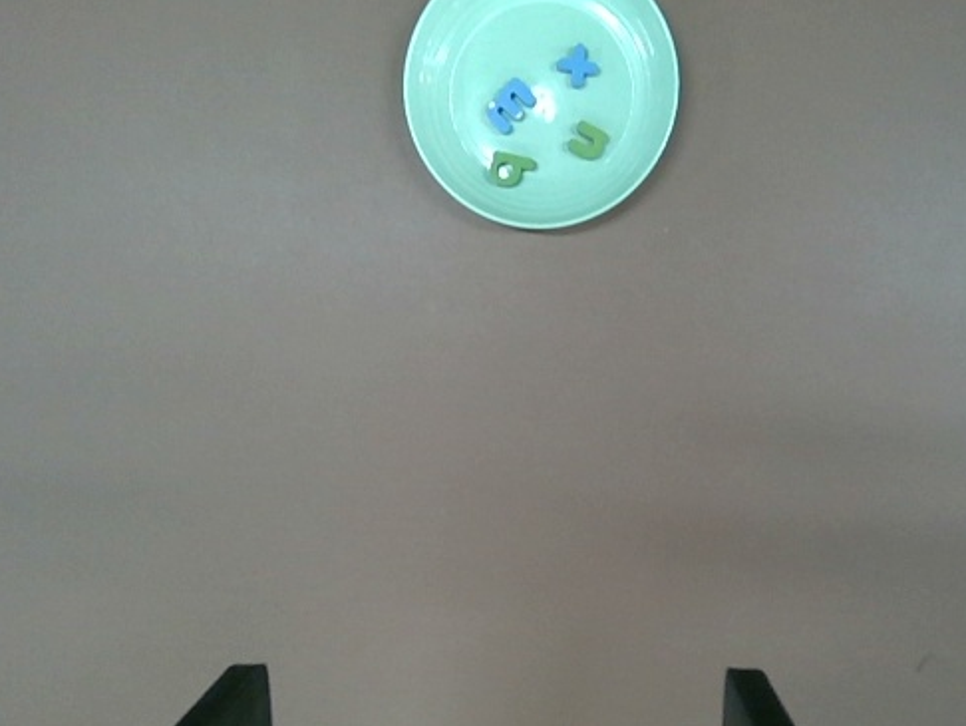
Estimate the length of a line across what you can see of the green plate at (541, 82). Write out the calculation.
Physical size ≈ 19.9 cm
Edge pixels: (404, 84), (678, 84)
Size in the image = 678 - 404 = 274 px
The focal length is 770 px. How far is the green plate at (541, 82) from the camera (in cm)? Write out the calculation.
Depth = focal length × physical size / size in the image = 770 × 19.9 / 274 = 55.9 cm
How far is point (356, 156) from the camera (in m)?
0.590
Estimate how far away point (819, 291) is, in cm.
59.4
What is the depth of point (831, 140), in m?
0.577
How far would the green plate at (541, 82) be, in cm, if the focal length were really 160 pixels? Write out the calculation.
Depth = focal length × physical size / size in the image = 160 × 19.9 / 274 = 11.6 cm
